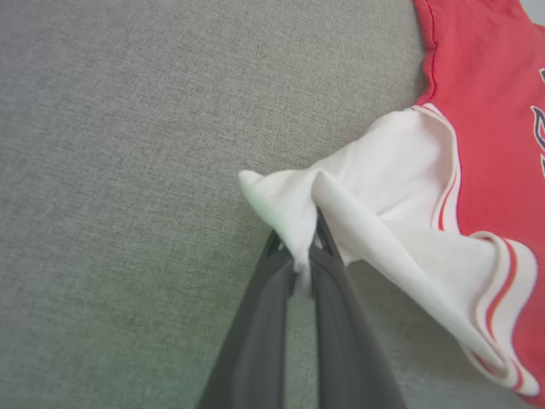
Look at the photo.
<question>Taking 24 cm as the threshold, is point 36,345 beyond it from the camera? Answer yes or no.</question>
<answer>no</answer>
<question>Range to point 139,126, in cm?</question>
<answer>approximately 12.3 cm</answer>
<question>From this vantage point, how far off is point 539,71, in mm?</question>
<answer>approximately 220 mm</answer>
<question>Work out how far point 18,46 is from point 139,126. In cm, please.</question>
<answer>approximately 7.0 cm</answer>
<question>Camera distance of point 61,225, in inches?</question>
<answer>approximately 4.2 in</answer>
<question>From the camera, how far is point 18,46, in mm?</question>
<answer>approximately 124 mm</answer>
